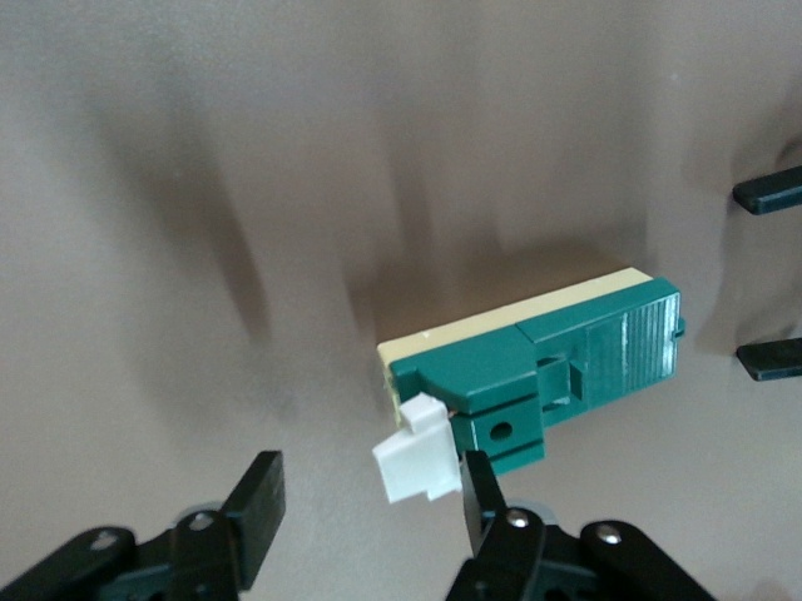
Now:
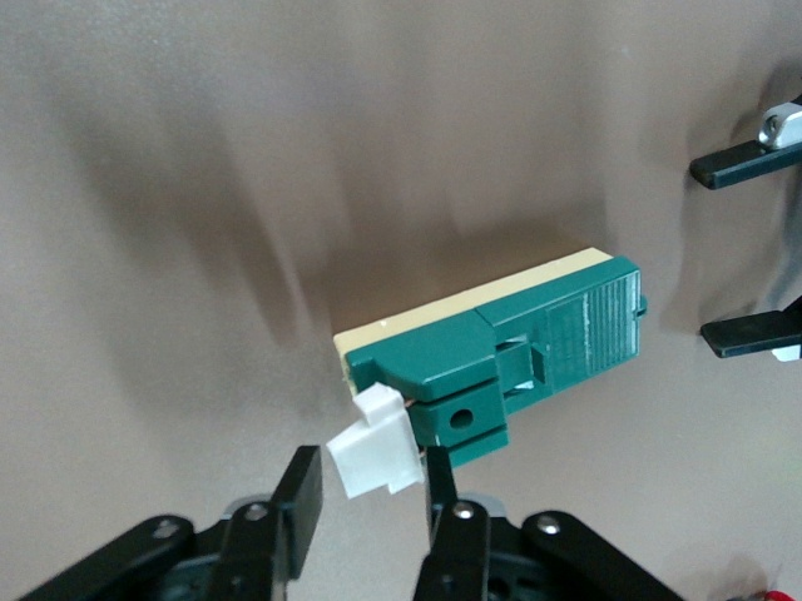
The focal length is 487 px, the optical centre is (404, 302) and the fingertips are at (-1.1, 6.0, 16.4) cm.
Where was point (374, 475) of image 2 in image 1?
[415, 481]
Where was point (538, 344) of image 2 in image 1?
[576, 362]
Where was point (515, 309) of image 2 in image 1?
[556, 327]
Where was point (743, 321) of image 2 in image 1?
[781, 345]
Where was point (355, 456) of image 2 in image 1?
[398, 462]
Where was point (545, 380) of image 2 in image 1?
[582, 396]
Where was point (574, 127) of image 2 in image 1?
[620, 147]
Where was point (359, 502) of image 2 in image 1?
[394, 506]
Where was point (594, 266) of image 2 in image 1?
[634, 286]
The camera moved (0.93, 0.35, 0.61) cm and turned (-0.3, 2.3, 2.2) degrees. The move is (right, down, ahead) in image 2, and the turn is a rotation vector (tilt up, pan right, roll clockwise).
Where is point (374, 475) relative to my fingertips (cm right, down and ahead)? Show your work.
Same point in image 1: (415, 481)
Lens distortion: small
Without the rotation = (415, 481) rotated by (0.3, -2.3, -2.2) degrees = (402, 478)
Shift in x = 402 − 374 = 28 px
Pixels from centre = 402 − 404 = -2 px
Depth = (focal length × move right − pixels from centre × move ahead) ÷ shift = (487 × 0.93 − (-2) × 0.61) ÷ 28 = (452.91 − (-1.22)) ÷ 28 = 454.13 ÷ 28 = 16.2 cm
Right of the camera = (x − centre x) × depth ÷ focal length = (374 − 404) × 16.2 ÷ 487 = -1.0 cm
Down from the camera = (y − centre y) × depth ÷ focal length = (475 − 302) × 16.2 ÷ 487 = 5.8 cm
Offset = (right, down, depth) − fingertips = (-1.0, 5.8, 16.2) − (-1.1, 6.0, 16.4) = (0.1, -0.2, -0.2) cm
Is that point where the fingertips would close? yes
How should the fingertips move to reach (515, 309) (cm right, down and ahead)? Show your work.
Same point in image 1: (556, 327)
Lens distortion: small
Without the rotation = (556, 327) rotated by (0.3, -2.3, -2.2) degrees = (536, 319)
Shift in x = 536 − 515 = 21 px
Pixels from centre = 536 − 404 = 132 px
Depth = (focal length × move right − pixels from centre × move ahead) ÷ shift = (487 × 0.93 − 132 × 0.61) ÷ 21 = (452.91 − 80.52) ÷ 21 = 372.39 ÷ 21 = 17.7 cm
Right of the camera = (x − centre x) × depth ÷ focal length = (515 − 404) × 17.7 ÷ 487 = 4.0 cm
Down from the camera = (y − centre y) × depth ÷ focal length = (309 − 302) × 17.7 ÷ 487 = 0.3 cm
Offset = (right, down, depth) − fingertips = (4.0, 0.3, 17.7) − (-1.1, 6.0, 16.4) = (5.1, -5.7, 1.3) cm
Is that point where the fingertips would close? no
